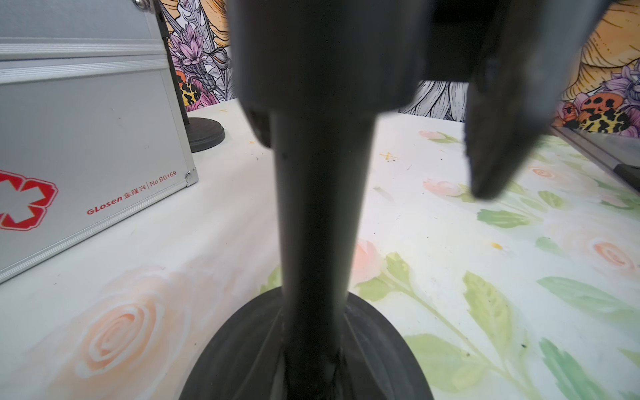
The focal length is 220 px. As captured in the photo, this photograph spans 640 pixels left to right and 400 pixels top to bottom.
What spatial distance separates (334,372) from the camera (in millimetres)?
73

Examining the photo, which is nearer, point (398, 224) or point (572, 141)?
point (398, 224)

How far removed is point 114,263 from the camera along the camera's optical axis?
167 mm

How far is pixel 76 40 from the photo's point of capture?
5.68 inches

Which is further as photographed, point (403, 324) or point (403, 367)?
point (403, 324)

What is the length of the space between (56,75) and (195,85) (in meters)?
0.443

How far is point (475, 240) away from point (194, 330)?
0.228m

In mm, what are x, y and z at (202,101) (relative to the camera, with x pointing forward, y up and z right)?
(560, 214, -276)

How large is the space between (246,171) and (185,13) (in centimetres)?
42.1

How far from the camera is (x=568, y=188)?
277mm

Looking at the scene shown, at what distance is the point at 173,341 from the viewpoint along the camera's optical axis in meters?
0.127

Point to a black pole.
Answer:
(318, 225)

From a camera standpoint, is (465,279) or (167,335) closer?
(167,335)

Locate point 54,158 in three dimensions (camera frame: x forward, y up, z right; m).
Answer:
(0.151, 0.022, -0.174)

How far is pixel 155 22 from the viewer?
181 millimetres

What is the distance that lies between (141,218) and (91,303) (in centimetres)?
8.0

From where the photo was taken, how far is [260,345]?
0.386 ft

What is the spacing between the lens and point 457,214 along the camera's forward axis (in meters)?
0.228
